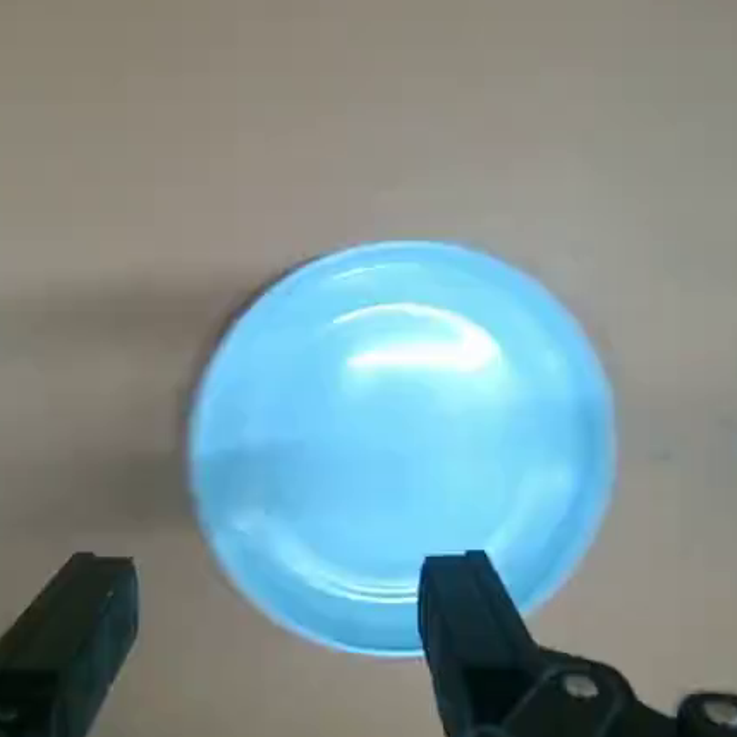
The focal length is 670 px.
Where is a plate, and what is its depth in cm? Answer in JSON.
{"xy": [406, 406], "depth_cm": 32.5}
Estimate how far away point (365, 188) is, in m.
0.321
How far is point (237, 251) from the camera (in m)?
0.319
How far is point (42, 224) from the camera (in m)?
0.311
